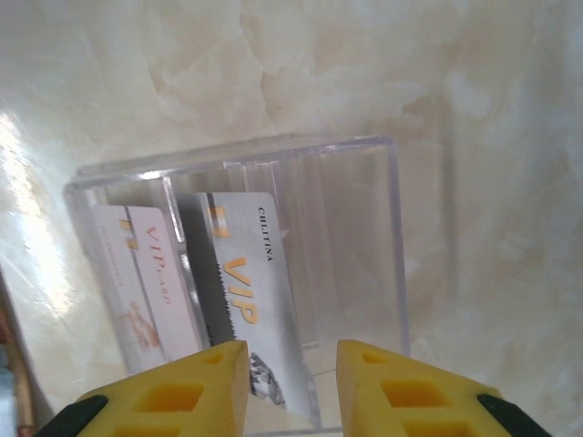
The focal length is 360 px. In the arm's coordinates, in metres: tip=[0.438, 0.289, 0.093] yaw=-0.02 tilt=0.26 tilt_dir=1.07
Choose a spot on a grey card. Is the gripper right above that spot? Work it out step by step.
Grey card: pixel (250, 283)
Where the gripper would land: (282, 307)
Offset right in the image: about -0.010 m
Offset up in the image: about 0.007 m
Image right, in the arm's axes = (cos(yaw), sin(yaw)) = (cos(-0.02), sin(-0.02)) = (1.000, -0.020)
Image up, in the arm's axes = (-sin(yaw), cos(yaw)) = (0.020, 1.000)
Move = offset right * image right + offset up * image up = -0.010 * (1.000, -0.020) + 0.007 * (0.020, 1.000) = (-0.010, 0.007) m
New position = tip + move = (0.438, 0.289) + (-0.010, 0.007) = (0.428, 0.296) m
Distance to move = sqrt((-0.010)^2 + 0.007^2) = 0.012 m
Lined up (within 0.02 m)? 0.012 < 0.02, so yes
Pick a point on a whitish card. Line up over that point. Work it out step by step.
Whitish card: pixel (147, 274)
Where the gripper would land: (282, 307)
Offset right in the image: about -0.050 m
Offset up in the image: about 0.005 m
Image right, in the arm's axes = (cos(yaw), sin(yaw)) = (cos(-0.02), sin(-0.02)) = (1.000, -0.020)
Image up, in the arm's axes = (-sin(yaw), cos(yaw)) = (0.020, 1.000)
Move = offset right * image right + offset up * image up = -0.050 * (1.000, -0.020) + 0.005 * (0.020, 1.000) = (-0.050, 0.006) m
New position = tip + move = (0.438, 0.289) + (-0.050, 0.006) = (0.388, 0.295) m
Distance to move = sqrt((-0.050)^2 + 0.006^2) = 0.050 m
Lined up to begin with (within 0.02 m)? 0.050 >= 0.02, so no
